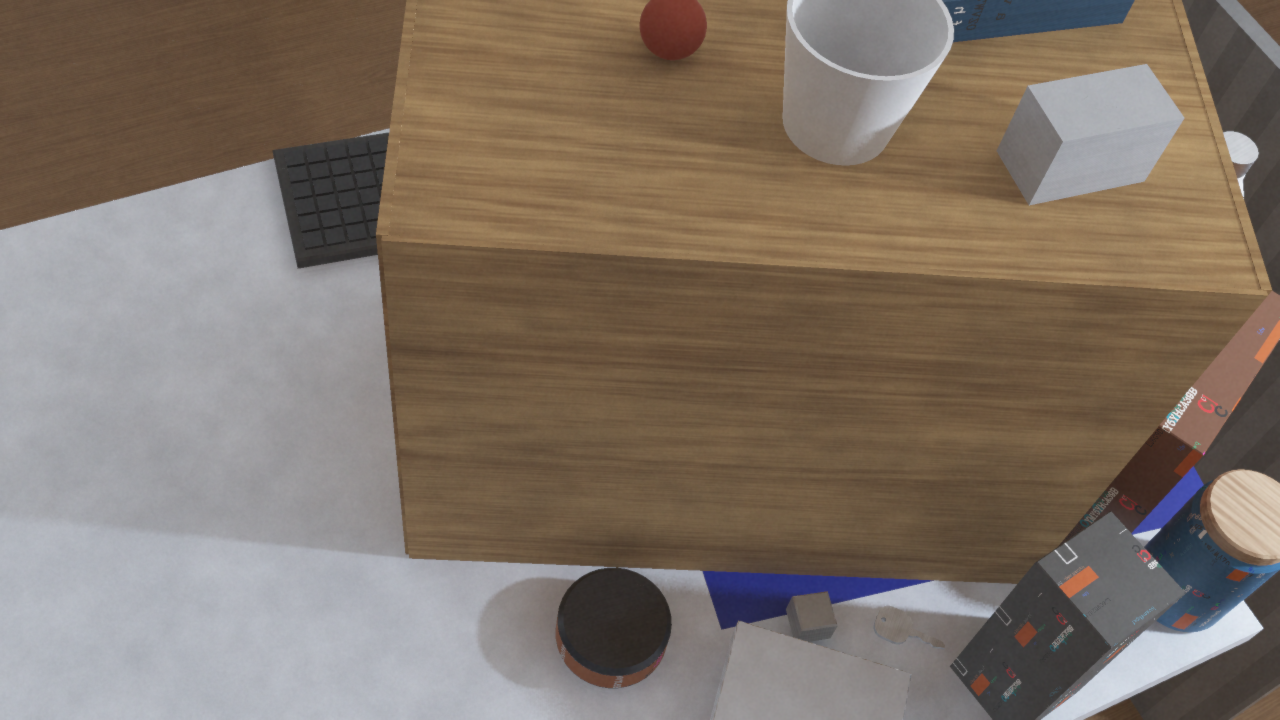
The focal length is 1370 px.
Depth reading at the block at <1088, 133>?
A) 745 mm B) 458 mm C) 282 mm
A) 745 mm
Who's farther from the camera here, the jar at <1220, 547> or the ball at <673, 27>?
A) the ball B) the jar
B) the jar
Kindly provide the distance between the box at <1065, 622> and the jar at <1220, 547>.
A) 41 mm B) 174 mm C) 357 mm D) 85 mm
B) 174 mm
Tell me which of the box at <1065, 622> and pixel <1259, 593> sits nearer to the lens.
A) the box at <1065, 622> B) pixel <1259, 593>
A) the box at <1065, 622>
